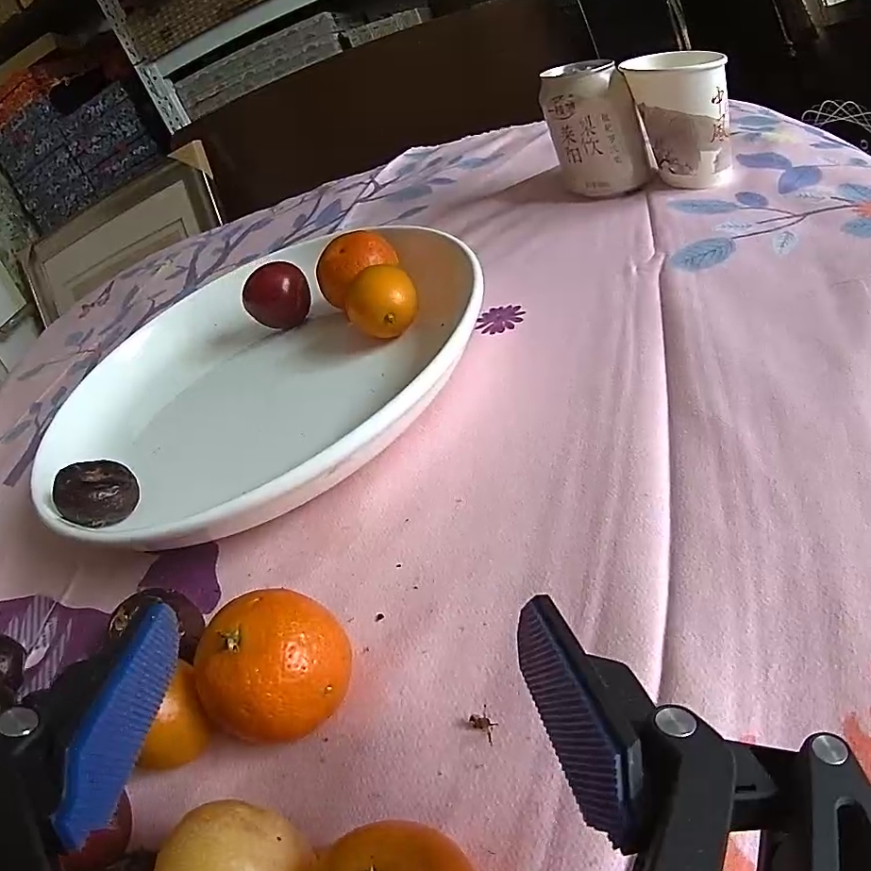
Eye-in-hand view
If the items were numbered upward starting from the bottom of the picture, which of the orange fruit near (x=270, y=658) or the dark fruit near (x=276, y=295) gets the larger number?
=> The dark fruit.
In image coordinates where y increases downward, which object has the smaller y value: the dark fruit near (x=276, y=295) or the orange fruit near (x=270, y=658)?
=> The dark fruit.
